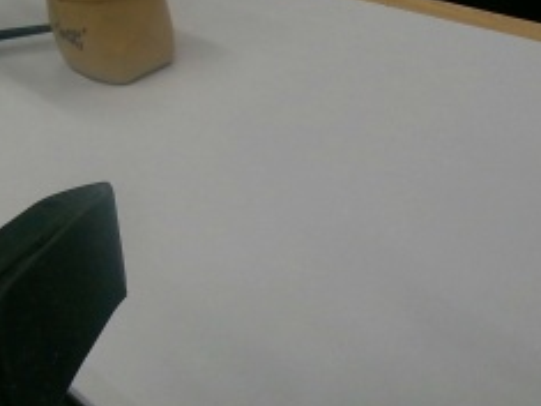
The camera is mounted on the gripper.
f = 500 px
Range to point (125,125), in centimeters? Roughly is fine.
31cm
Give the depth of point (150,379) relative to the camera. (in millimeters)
181mm
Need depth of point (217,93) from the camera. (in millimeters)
331mm
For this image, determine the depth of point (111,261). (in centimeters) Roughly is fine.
9cm
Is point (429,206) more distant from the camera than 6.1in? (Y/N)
Y
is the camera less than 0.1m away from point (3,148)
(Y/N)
N
